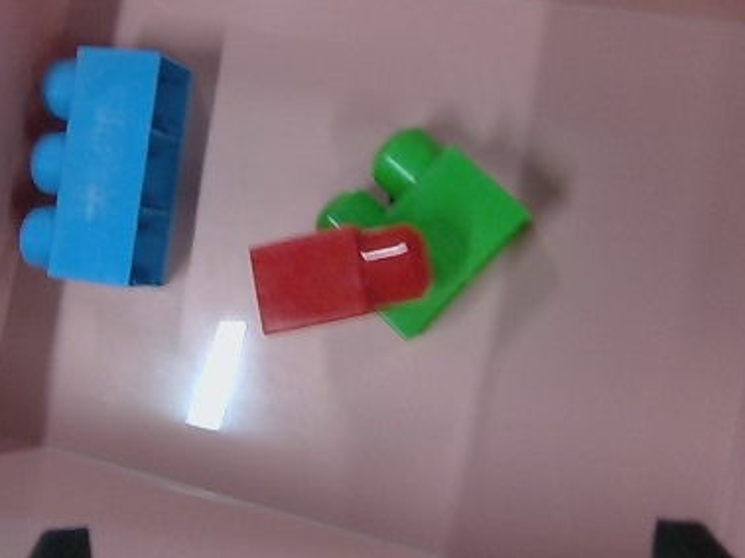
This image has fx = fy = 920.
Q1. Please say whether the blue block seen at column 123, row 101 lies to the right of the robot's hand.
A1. No

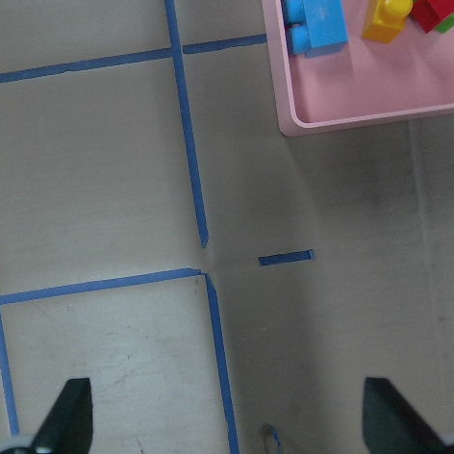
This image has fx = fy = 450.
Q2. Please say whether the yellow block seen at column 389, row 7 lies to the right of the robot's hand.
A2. Yes

